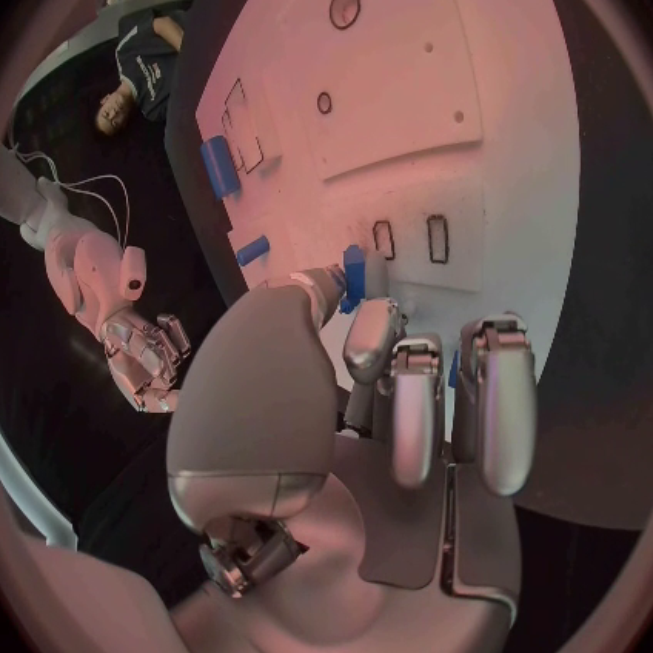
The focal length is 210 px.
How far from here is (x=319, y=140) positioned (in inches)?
4.93

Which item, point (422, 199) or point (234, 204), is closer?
point (422, 199)

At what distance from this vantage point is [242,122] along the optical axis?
0.491 feet

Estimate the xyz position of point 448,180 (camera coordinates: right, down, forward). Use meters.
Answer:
(0.065, -0.062, 0.089)

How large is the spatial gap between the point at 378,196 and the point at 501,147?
76mm

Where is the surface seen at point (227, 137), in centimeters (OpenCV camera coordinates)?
(-11.6, -17.0, 18.6)

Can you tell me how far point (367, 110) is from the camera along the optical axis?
0.09 metres

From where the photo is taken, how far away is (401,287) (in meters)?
0.15

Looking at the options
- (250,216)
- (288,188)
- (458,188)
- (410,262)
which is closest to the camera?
(458,188)

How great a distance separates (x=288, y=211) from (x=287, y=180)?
1.01 inches

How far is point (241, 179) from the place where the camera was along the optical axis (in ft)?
0.72

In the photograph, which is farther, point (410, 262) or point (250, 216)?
point (250, 216)

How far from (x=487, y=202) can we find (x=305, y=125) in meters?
0.13

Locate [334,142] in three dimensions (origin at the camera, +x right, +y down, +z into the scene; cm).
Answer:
(0.5, -9.8, 11.8)

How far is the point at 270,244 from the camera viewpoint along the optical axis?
226 mm

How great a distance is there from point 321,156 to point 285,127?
48mm

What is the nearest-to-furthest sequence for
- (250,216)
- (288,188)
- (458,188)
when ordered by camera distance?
(458,188)
(288,188)
(250,216)

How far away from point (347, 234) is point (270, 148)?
9.3 centimetres

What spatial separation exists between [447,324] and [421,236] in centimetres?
5.8

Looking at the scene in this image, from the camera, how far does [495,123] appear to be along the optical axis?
0.06m

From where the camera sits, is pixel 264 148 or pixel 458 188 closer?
pixel 458 188

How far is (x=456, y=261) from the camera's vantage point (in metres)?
0.10

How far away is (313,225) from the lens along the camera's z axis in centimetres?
17.8
